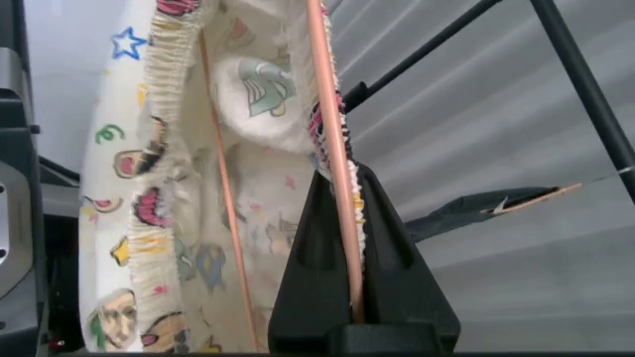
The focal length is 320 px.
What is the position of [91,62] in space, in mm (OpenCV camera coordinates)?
(-808, -427, 1147)

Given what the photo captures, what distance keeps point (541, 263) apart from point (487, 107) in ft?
1.765

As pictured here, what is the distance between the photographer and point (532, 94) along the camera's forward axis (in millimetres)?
1005

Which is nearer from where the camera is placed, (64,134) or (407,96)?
(64,134)

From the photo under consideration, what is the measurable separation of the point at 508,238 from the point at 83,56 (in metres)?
1.606

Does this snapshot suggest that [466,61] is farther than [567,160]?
Yes

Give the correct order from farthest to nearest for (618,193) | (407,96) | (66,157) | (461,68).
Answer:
(407,96) → (461,68) → (66,157) → (618,193)

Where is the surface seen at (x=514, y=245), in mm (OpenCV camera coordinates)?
(646, 210, 1026)

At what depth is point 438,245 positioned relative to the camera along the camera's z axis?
125.2cm

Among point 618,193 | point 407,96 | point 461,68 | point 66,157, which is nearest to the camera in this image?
point 618,193

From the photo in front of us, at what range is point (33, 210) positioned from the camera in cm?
31.9

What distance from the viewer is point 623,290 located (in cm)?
81.6

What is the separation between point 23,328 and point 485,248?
3.884 feet

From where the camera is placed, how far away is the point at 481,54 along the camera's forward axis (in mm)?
1116

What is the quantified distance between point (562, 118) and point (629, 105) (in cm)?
14.5

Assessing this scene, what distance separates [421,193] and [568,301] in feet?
1.940

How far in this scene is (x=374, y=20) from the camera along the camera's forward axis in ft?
4.830

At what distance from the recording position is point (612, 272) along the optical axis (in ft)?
2.746

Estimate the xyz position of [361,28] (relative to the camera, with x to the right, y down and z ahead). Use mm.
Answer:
(226, -731, 1528)

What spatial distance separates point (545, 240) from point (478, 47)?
2.257ft

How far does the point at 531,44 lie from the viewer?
0.993 m

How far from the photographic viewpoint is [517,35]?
1.019 m

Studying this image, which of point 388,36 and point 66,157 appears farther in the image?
point 388,36
